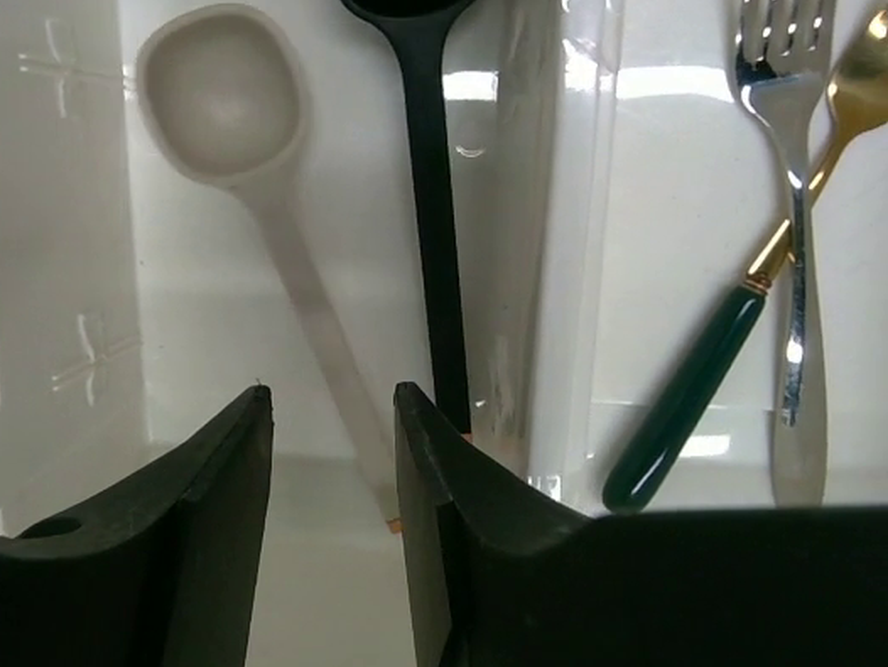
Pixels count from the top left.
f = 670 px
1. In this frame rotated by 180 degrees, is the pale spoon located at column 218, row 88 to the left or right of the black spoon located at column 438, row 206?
Right
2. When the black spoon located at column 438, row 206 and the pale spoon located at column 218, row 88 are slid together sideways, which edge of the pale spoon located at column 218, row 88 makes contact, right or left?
Right
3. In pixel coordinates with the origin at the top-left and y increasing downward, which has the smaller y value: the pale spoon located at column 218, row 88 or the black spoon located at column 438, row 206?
The pale spoon
